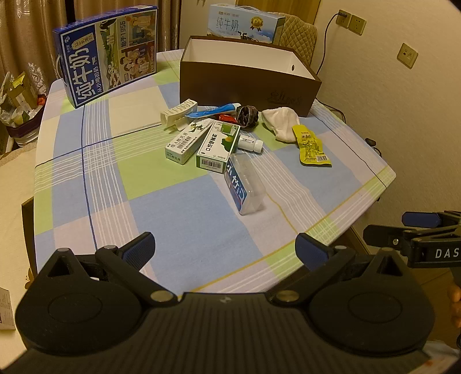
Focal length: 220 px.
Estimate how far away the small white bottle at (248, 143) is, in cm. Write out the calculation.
Physical size ≈ 4.9 cm
Opposite edges: (238, 141), (262, 147)
Apparent size = √((262 - 238)² + (147 - 141)²) = 25 px
Depth = focal length · physical size / apparent size = 220 · 4.9 / 25 = 43.1 cm
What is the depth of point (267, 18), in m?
0.663
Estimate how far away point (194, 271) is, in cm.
28.6
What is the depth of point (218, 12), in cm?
68.6
